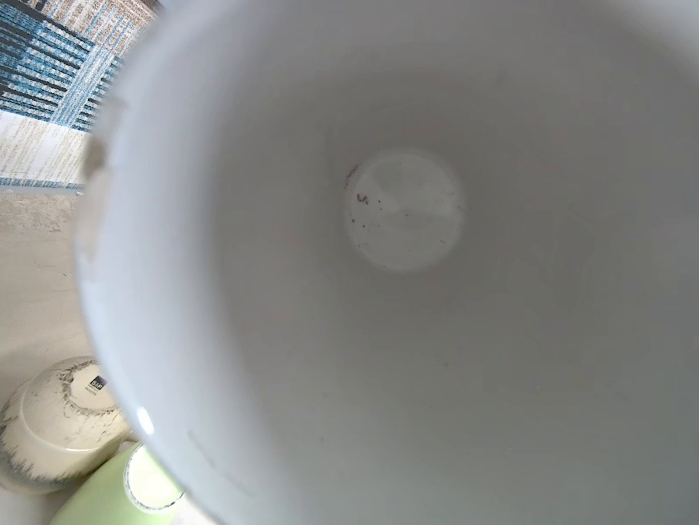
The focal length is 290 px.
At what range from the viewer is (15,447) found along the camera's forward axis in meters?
0.231

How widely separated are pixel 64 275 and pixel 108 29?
356mm

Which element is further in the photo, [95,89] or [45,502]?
[95,89]

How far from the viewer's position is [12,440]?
23.1 centimetres

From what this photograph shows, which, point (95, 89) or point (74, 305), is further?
point (95, 89)

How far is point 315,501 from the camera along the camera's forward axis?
64 mm

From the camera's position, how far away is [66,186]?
0.548m

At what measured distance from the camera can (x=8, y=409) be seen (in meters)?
0.240

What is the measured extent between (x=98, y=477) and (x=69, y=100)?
52.8cm

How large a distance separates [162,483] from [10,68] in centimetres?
52.7

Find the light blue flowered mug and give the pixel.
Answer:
(405,209)

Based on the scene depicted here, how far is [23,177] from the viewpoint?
1.576ft

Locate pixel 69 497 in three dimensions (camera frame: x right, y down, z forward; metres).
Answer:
(-0.246, 0.193, 0.255)

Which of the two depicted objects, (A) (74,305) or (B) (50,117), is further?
(B) (50,117)

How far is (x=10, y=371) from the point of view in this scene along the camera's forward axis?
303 millimetres

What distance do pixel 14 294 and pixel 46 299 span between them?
3.2 centimetres

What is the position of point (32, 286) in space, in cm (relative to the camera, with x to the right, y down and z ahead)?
(-42.1, 3.0, 37.4)

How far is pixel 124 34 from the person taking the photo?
0.449 meters
